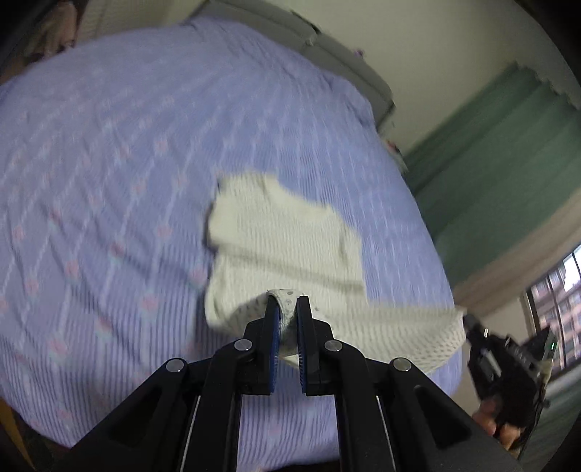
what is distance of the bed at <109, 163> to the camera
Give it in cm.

about 22.0 cm

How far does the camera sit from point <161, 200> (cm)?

about 25.5 cm

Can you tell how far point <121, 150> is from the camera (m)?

about 0.237 m

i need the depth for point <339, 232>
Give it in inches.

about 16.6 in

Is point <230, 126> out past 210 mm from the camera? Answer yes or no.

yes

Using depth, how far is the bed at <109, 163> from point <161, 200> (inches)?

about 4.1 in

